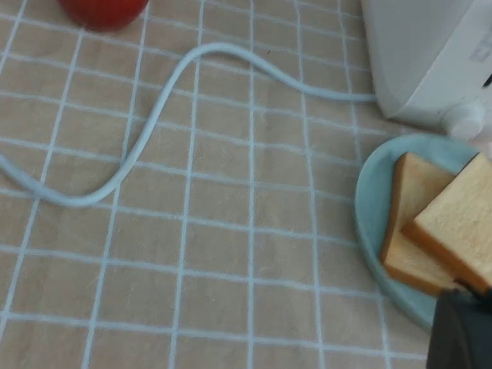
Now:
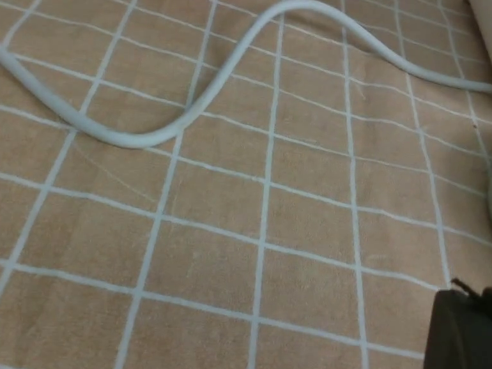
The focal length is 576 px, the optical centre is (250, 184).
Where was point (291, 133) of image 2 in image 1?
[204, 170]
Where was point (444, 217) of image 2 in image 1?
[318, 227]
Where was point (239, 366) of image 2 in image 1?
[163, 364]
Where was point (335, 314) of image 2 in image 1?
[232, 317]
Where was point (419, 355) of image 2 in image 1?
[289, 339]
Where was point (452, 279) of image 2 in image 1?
[320, 279]
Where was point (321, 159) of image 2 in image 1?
[227, 190]
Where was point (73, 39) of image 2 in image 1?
[28, 112]
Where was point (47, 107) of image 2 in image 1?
[15, 181]
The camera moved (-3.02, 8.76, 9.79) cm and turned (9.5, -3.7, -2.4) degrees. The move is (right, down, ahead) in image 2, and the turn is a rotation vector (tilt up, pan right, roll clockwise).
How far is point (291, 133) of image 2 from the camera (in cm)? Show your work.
Match in image 1: (204, 170)
Lens distortion: small
Corrected for the turn = (204, 170) rotated by (-9.5, 3.7, 2.4) degrees = (240, 265)
Parallax in y = 265 - 133 = 132 px
Pixels from centre = 265 - 184 = 81 px
Depth = (focal length * move down - pixels from centre * move ahead) / parallax = (576 * 8.76 - 81 * 9.79) / 132 = (5045.76 - 792.99) / 132 = 4252.77 / 132 = 32.2 cm
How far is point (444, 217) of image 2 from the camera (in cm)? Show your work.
Match in image 1: (318, 227)
Lens distortion: small
Corrected for the turn = (318, 227) rotated by (-9.5, 3.7, 2.4) degrees = (355, 330)
Parallax in y = 330 - 217 = 113 px
Pixels from centre = 330 - 184 = 146 px
Depth = (focal length * move down - pixels from centre * move ahead) / parallax = (576 * 8.76 - 146 * 9.79) / 113 = (5045.76 - 1429.34) / 113 = 3616.42 / 113 = 32.0 cm
